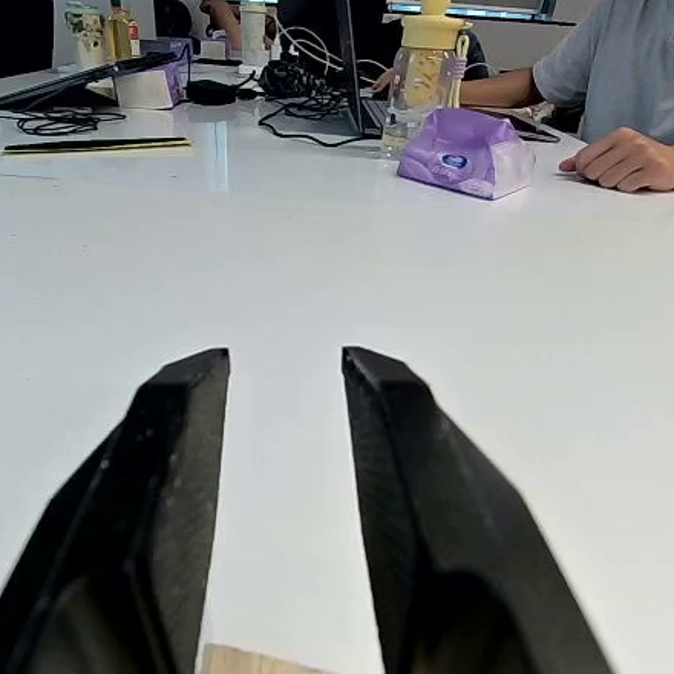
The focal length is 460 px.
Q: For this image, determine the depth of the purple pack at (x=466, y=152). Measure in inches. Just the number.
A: 19.6
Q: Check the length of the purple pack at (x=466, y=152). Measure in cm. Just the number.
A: 13.7
